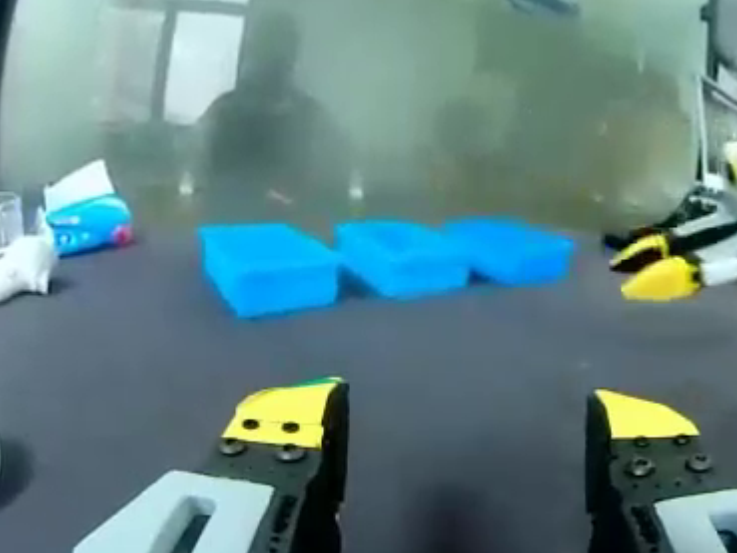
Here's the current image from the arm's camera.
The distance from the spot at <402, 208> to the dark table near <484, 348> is 0.42 m.
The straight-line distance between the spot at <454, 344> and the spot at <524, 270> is 0.20 m.
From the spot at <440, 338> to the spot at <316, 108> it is 0.43 m.
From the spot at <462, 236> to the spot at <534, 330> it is 0.25 m.
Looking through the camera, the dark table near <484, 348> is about 0.38 m away.
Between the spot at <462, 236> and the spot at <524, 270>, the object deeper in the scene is the spot at <462, 236>.
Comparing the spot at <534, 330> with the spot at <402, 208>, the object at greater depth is the spot at <402, 208>.
